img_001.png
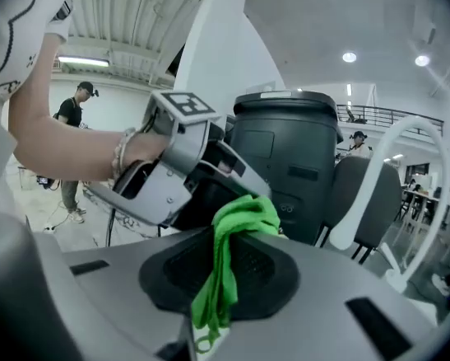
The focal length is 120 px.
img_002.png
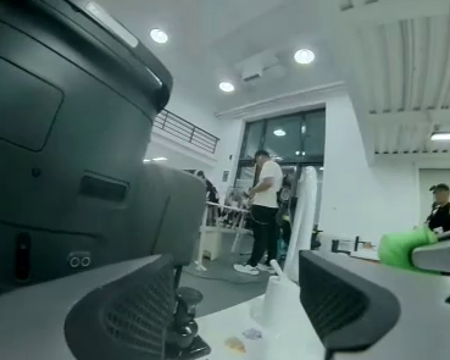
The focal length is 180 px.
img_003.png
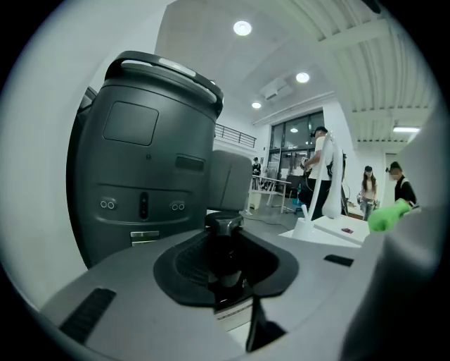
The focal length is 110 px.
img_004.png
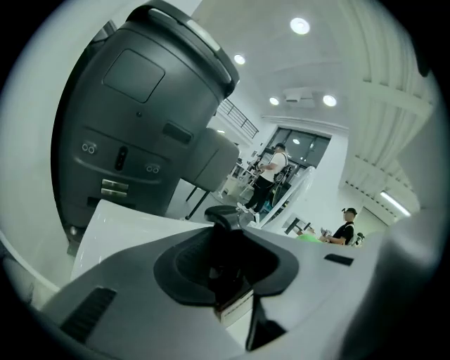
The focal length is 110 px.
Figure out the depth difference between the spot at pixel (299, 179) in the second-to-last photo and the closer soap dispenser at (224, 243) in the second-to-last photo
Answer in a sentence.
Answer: Subtracting the depth of the soap dispenser at (224, 243) in the second-to-last photo from that of the spot at pixel (299, 179) in the second-to-last photo gives 87.9 inches.
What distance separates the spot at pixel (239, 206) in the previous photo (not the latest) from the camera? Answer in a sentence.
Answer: Relative to the camera, the spot at pixel (239, 206) in the previous photo (not the latest) sits at a depth of 30.6 inches.
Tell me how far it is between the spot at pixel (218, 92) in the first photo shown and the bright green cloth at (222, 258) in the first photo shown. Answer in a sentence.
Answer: The distance of the spot at pixel (218, 92) in the first photo shown from the bright green cloth at (222, 258) in the first photo shown is about 24.8 inches.
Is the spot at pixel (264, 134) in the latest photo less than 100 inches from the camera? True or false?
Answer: False.
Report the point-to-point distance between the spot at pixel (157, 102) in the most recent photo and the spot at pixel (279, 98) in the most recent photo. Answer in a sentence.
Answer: The direct distance between the spot at pixel (157, 102) in the most recent photo and the spot at pixel (279, 98) in the most recent photo works out to 234.7 inches.
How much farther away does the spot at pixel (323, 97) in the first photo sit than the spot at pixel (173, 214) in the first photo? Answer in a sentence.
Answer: The depth gap between the spot at pixel (173, 214) in the first photo and the farther spot at pixel (323, 97) in the first photo is 9.0 inches.
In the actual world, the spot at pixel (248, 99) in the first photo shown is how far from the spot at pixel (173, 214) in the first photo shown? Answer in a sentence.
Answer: Going straight from the spot at pixel (248, 99) in the first photo shown to the spot at pixel (173, 214) in the first photo shown covers 22.1 inches.
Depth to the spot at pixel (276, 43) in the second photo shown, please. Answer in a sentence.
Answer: The estimated depth of the spot at pixel (276, 43) in the second photo shown from the camera is 146.9 inches.
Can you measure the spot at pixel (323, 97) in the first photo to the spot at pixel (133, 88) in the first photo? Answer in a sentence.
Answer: The spot at pixel (323, 97) in the first photo and the spot at pixel (133, 88) in the first photo sit about 149.6 inches from each other.
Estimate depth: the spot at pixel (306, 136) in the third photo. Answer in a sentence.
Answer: From where the picture was taken, the spot at pixel (306, 136) in the third photo is about 155.0 inches away.
